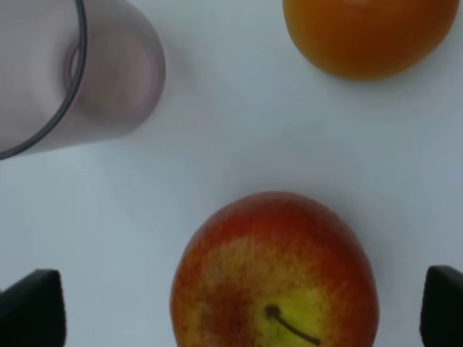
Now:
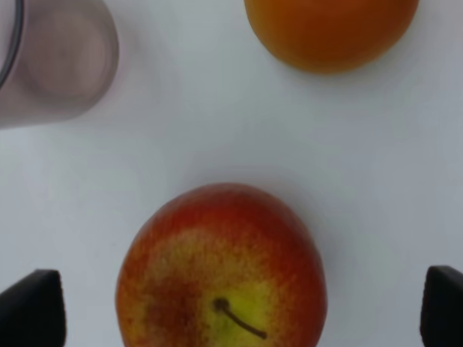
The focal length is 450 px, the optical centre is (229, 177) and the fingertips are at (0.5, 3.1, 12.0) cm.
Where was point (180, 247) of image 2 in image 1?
[232, 255]
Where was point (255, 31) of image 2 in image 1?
[294, 41]
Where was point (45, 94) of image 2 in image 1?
[101, 114]
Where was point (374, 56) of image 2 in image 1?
[414, 61]
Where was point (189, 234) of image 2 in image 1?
[240, 242]
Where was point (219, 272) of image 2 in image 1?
[270, 280]
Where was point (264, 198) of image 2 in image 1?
[311, 206]
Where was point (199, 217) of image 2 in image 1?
[249, 226]
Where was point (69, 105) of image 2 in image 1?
[121, 123]
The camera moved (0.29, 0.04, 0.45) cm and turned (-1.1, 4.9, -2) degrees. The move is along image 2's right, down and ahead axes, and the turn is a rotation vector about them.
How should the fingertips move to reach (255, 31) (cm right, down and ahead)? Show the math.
Match in image 1: (294, 41)
Lens distortion: small
Corrected for the turn = (294, 41) rotated by (1.1, -4.9, 2) degrees = (260, 34)
Shift in x = 260 − 255 = 5 px, too small to triangulate
Estimated depth ≈ 17.9 cm
Right of the camera = (x − centre x) × depth ÷ focal length = (255 − 229) × 17.9 ÷ 450 = 1.0 cm
Down from the camera = (y − centre y) × depth ÷ focal length = (31 − 177) × 17.9 ÷ 450 = -5.8 cm
From the fingertips = (right, down, depth) − fingertips = (1.0, -5.8, 17.9) − (0.5, 3.1, 12.0) = (0.5, -8.9, 5.9) cm
Between the fingers? no
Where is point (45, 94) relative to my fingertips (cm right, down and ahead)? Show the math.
Match in image 1: (101, 114)
Lens distortion: small
Corrected for the turn = (101, 114) rotated by (1.1, -4.9, 2) degrees = (60, 98)
Shift in x = 60 − 45 = 15 px
Pixels from centre = 60 − 229 = -169 px
Depth = (focal length × move right − pixels from centre × move ahead) ÷ shift = (450 × 0.29 − (-169) × 0.45) ÷ 15 = (130.5 − (-76.05)) ÷ 15 = 206.55 ÷ 15 = 13.8 cm
Right of the camera = (x − centre x) × depth ÷ focal length = (45 − 229) × 13.8 ÷ 450 = -5.6 cm
Down from the camera = (y − centre y) × depth ÷ focal length = (94 − 177) × 13.8 ÷ 450 = -2.5 cm
From the fingertips = (right, down, depth) − fingertips = (-5.6, -2.5, 13.8) − (0.5, 3.1, 12.0) = (-6.1, -5.6, 1.8) cm
Between the fingers? no
